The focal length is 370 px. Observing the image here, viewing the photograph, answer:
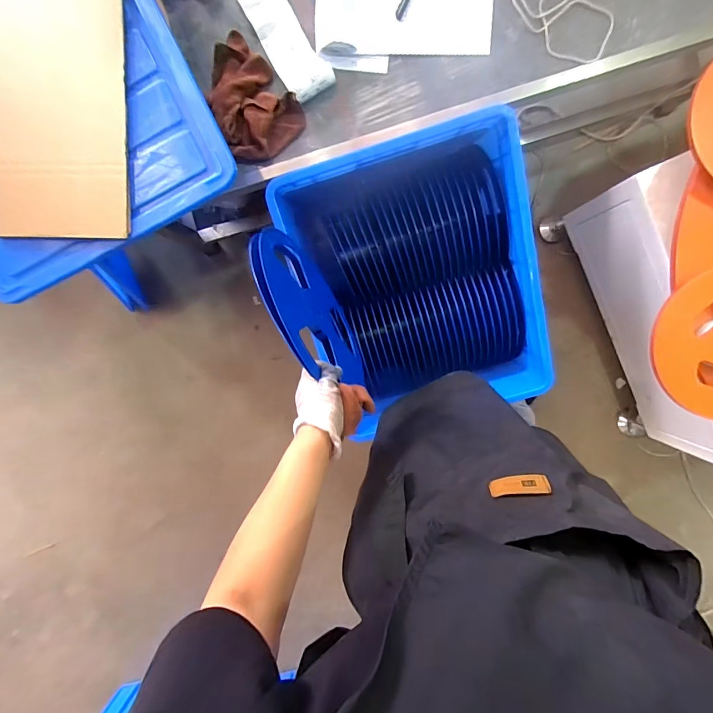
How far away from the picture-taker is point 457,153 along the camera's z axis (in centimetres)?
80.4

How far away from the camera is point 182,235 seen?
110.9cm

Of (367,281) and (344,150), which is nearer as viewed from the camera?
(344,150)

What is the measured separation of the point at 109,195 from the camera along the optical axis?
0.622m

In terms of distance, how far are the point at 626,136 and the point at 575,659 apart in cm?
138.7

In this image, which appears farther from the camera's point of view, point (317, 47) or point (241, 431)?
point (241, 431)

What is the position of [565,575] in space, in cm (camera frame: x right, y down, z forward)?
(13.8, 14.5, 24.6)

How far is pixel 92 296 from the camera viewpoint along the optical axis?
134.6 centimetres

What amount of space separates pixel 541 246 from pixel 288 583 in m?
1.191

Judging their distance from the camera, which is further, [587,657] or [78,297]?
[78,297]

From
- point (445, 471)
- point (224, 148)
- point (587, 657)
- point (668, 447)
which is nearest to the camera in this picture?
point (587, 657)

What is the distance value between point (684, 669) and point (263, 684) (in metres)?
0.224

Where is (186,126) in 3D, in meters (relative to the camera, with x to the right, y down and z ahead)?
(-0.281, -0.381, 0.616)

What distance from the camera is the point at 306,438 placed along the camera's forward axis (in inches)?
18.18

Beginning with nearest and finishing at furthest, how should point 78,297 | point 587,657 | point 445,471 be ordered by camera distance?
point 587,657 < point 445,471 < point 78,297

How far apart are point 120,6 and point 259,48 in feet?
0.817

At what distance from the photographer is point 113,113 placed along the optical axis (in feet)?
2.007

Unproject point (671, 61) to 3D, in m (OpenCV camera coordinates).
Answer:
(0.818, -0.766, 0.969)

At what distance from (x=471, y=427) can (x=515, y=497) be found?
23.9 centimetres

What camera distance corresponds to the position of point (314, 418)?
0.476 meters

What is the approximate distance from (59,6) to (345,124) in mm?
490

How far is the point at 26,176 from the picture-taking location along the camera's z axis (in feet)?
2.023

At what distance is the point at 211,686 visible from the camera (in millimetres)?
192
